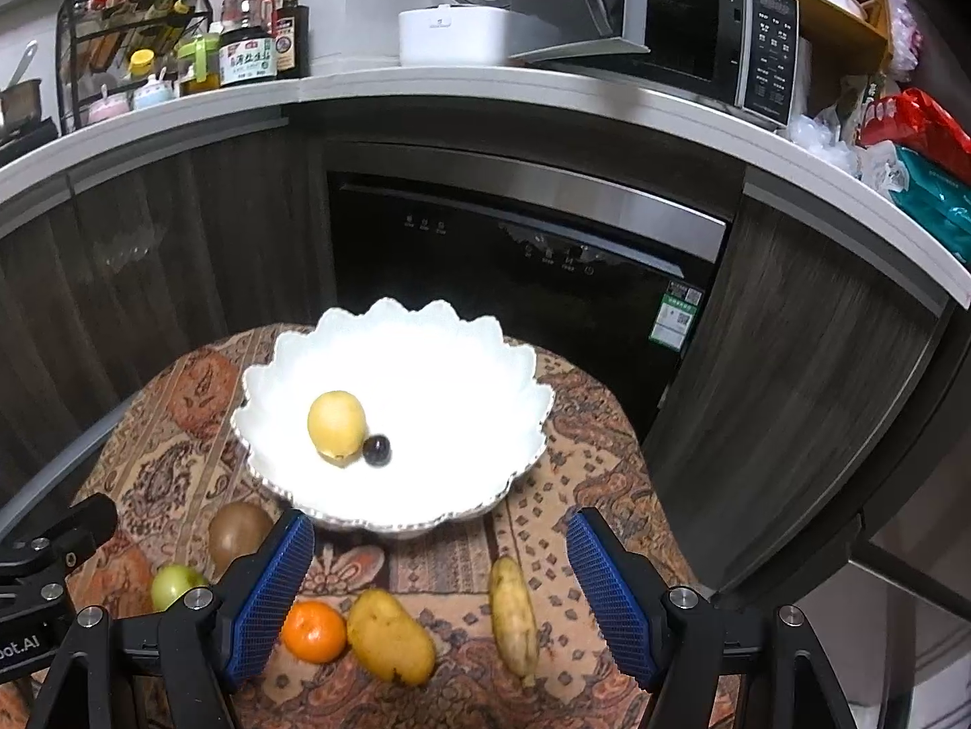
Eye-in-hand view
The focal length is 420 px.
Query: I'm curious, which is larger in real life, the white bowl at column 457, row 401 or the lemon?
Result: white bowl
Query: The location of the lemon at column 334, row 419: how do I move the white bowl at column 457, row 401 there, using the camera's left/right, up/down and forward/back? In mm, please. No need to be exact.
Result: 111 to the left, then 16 down, then 72 back
